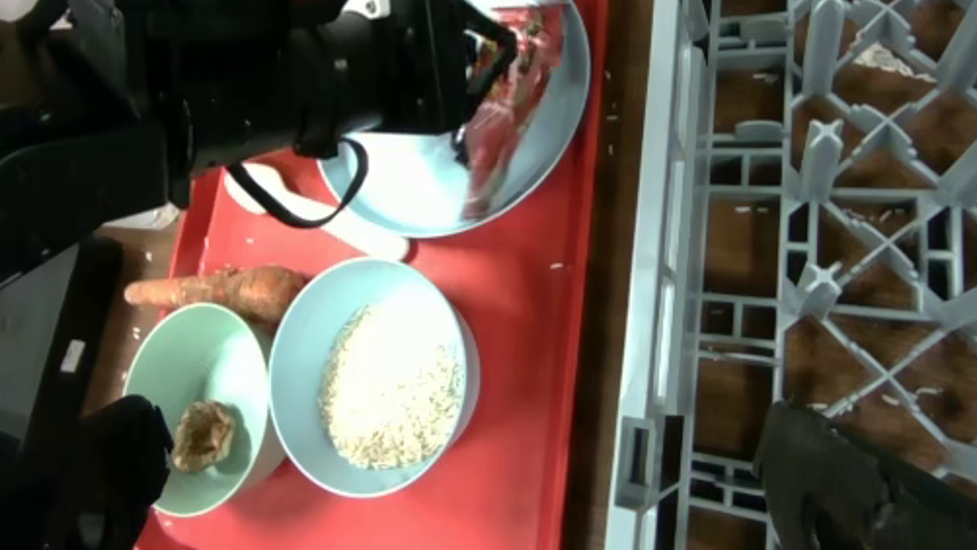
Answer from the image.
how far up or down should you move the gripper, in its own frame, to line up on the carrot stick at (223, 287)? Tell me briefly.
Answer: It's 0.146 m down in the gripper's frame.
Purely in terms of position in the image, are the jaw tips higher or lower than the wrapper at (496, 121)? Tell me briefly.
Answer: The jaw tips are lower in the image.
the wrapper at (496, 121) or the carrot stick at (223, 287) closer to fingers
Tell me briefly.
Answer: Looks like the wrapper.
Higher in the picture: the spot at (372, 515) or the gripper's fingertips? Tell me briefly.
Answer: In the picture, the gripper's fingertips appear higher than the spot at (372, 515).
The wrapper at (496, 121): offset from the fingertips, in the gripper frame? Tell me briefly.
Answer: You'd move 0.019 m right, 0.037 m down and 0.268 m forward.
